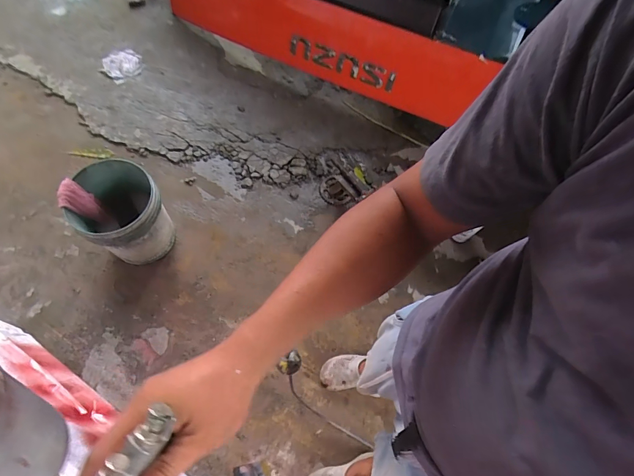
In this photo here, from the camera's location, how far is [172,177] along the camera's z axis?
1637mm

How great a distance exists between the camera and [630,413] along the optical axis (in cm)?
21.6

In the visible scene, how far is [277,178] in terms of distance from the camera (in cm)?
167.4

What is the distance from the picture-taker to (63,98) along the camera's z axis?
1.85m

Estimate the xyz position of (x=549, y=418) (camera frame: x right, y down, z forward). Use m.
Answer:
(0.163, 0.128, 0.248)

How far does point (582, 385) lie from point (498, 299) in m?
0.10

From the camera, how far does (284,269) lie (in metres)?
1.51

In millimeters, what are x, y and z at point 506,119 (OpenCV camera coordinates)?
(126, -78, 251)

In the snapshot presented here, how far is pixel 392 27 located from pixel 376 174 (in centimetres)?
62.8

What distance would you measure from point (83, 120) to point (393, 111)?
5.250 feet

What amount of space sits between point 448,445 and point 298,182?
1450mm

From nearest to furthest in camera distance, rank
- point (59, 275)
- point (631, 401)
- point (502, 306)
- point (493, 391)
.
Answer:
point (631, 401) < point (493, 391) < point (502, 306) < point (59, 275)

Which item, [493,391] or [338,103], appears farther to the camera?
[338,103]

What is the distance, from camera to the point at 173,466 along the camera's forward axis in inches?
8.76

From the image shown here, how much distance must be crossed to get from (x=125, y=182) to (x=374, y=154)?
1160 mm

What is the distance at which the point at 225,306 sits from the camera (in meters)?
1.39

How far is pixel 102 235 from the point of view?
110.8 centimetres

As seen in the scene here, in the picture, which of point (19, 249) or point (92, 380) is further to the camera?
point (19, 249)

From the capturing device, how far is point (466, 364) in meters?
0.32

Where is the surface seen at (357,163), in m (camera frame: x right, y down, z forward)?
(0.198, -0.365, 1.808)

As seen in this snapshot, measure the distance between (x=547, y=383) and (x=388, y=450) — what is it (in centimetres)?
72.9

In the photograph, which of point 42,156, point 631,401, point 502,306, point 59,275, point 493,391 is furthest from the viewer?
point 42,156

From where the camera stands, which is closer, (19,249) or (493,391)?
(493,391)
